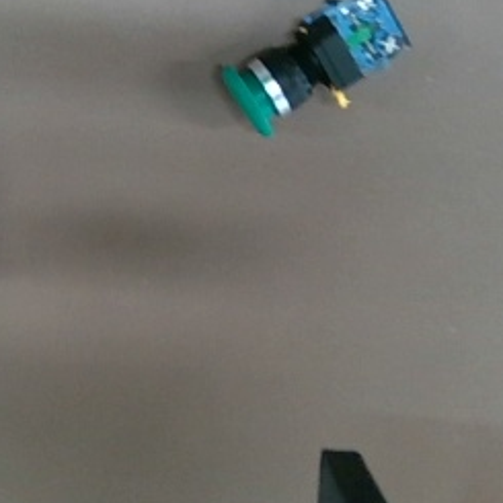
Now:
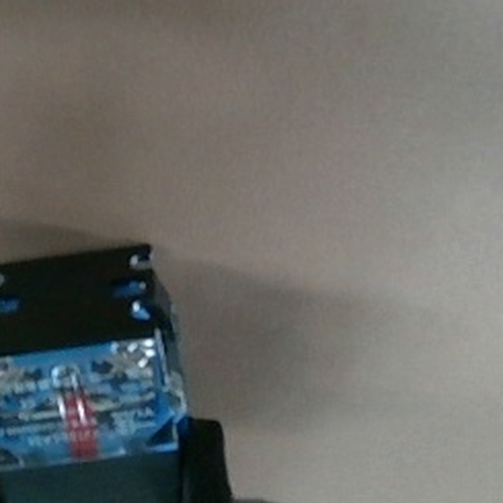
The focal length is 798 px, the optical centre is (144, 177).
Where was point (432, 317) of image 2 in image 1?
[35, 118]
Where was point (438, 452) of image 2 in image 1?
[66, 187]
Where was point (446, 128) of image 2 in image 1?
[8, 36]
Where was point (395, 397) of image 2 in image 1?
[36, 161]
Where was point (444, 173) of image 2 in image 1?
[14, 54]
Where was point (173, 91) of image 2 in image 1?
out of view
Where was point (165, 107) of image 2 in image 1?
out of view
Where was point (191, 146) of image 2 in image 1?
out of view
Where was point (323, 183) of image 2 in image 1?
out of view
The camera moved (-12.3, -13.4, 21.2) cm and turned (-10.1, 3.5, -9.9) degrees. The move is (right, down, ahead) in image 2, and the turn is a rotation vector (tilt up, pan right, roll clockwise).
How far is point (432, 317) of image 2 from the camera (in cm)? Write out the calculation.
In image 1: (35, 118)
Lens distortion: small
With the camera's turn undone = (35, 118) rotated by (10.1, -3.5, 9.9) degrees = (6, -51)
Disparity in x = 6 - 432 = -426 px
Pixels from centre = 6 - 144 = -138 px
Depth = (focal length * move right - pixels from centre * move ahead) / disparity = (798 * (-12.3) - (-138) * 21.2) / (-426) = (-9815.4 - (-2925.6)) / (-426) = -6889.8 / (-426) = 16.2 cm
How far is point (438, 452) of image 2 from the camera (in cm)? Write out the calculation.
In image 1: (66, 187)
Lens distortion: small
With the camera's turn undone = (66, 187) rotated by (10.1, -3.5, 9.9) degrees = (27, 27)
Disparity in y = 27 - 452 = -425 px
Pixels from centre = 27 - 177 = -150 px
Depth = (focal length * move down - pixels from centre * move ahead) / disparity = (798 * (-13.4) - (-150) * 21.2) / (-425) = (-10693.2 - (-3180)) / (-425) = -7513.2 / (-425) = 17.7 cm
